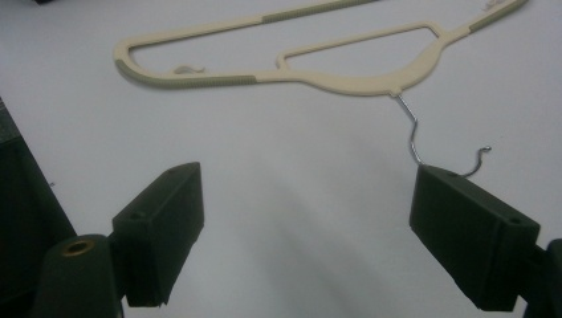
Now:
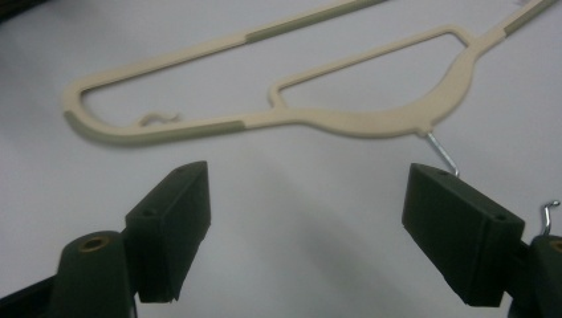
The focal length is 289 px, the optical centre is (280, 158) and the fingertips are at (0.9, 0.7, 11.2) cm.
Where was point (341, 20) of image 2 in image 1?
[340, 12]
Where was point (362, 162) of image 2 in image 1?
[345, 112]
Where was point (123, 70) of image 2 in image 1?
[164, 34]
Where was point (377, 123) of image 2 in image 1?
[359, 85]
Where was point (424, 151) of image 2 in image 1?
[395, 108]
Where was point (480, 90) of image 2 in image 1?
[444, 69]
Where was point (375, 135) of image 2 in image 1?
[357, 94]
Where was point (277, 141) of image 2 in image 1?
[280, 92]
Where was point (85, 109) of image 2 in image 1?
[131, 59]
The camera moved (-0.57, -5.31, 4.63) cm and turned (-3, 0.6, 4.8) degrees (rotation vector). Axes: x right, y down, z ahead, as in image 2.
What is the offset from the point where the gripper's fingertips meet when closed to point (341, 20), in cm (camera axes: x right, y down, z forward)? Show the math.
Same point in image 1: (340, 12)
Lens distortion: small
With the camera's turn undone = (340, 12) rotated by (3, -0.6, -4.8) degrees = (325, -12)
Parallax in y = -12 - 20 = -32 px
Pixels from centre = -12 - 158 = -170 px
Depth = (focal length * move down - pixels from centre * move ahead) / parallax = (289 * (-5.31) - (-170) * 4.63) / (-32) = (-1534.59 - (-787.1)) / (-32) = -747.49 / (-32) = 23.4 cm
Right of the camera = (x - centre x) * depth / focal length = (341 - 280) * 23.4 / 289 = 4.9 cm
Down from the camera = (y - centre y) * depth / focal length = (20 - 158) * 23.4 / 289 = -11.2 cm
From the fingertips = (right, down, depth) - fingertips = (4.9, -11.2, 23.4) - (0.9, 0.7, 11.2) = (4.0, -11.9, 12.2) cm
Between the fingers? no
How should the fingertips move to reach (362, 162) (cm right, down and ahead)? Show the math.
Same point in image 1: (345, 112)
Lens distortion: small
With the camera's turn undone = (345, 112) rotated by (3, -0.6, -4.8) degrees = (338, 91)
Parallax in y = 91 - 162 = -71 px
Pixels from centre = 91 - 158 = -67 px
Depth = (focal length * move down - pixels from centre * move ahead) / parallax = (289 * (-5.31) - (-67) * 4.63) / (-71) = (-1534.59 - (-310.21)) / (-71) = -1224.38 / (-71) = 17.2 cm
Right of the camera = (x - centre x) * depth / focal length = (362 - 280) * 17.2 / 289 = 4.9 cm
Down from the camera = (y - centre y) * depth / focal length = (162 - 158) * 17.2 / 289 = 0.2 cm
From the fingertips = (right, down, depth) - fingertips = (4.9, 0.2, 17.2) - (0.9, 0.7, 11.2) = (4.0, -0.5, 6.0) cm
Between the fingers? no
